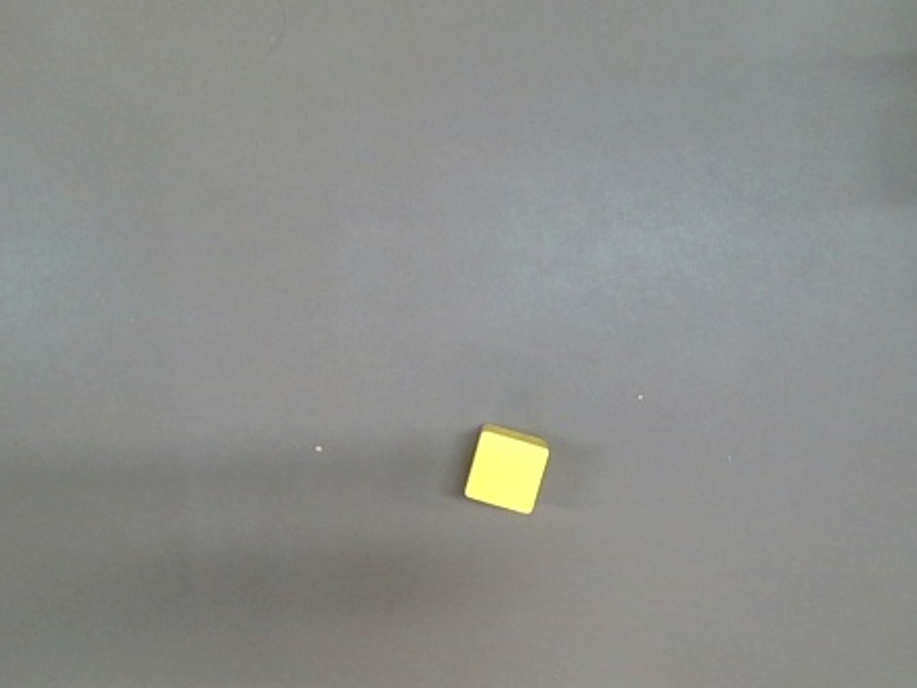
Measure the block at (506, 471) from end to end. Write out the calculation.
Actual size ≈ 5.6 cm
Opposite edges: (497, 508), (517, 431)
Apparent size = √((517 − 497)² + (508 − 431)²) = 80 px
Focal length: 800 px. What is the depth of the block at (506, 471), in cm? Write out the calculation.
Depth = focal length × actual size / apparent size = 800 × 5.6 / 80 = 56.0 cm
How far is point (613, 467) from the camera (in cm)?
60.0
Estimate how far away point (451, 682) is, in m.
0.632
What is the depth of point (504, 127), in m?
0.566
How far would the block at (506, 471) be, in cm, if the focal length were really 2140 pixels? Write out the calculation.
Depth = focal length × actual size / apparent size = 2140 × 5.6 / 80 = 149.8 cm
